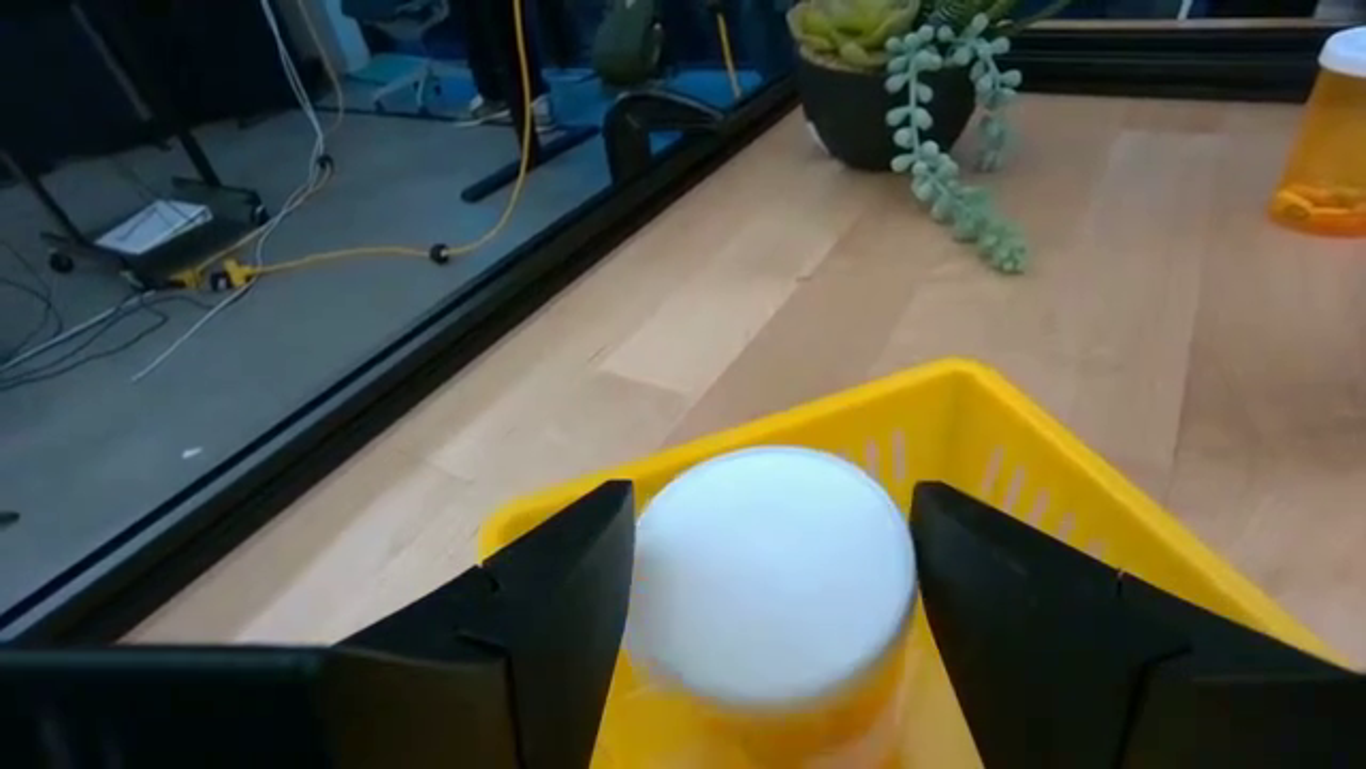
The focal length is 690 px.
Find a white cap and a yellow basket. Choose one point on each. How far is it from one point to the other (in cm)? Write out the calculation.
White cap: pixel (775, 556), depth: about 10.3 cm
Yellow basket: pixel (935, 424), depth: about 17.4 cm
Difference in the image plane: about 5.2 cm
Depth difference = 17.4 - 10.3 = 7.1 cm
Straight-line distance = sqrt(difference in the image plane^2 + depth difference^2) = sqrt(5.2^2 + 7.1^2) = 8.8 cm
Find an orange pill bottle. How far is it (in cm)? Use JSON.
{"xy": [1320, 193], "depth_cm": 26.9}
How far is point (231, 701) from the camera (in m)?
0.04
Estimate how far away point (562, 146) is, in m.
2.99
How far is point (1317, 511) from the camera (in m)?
0.18
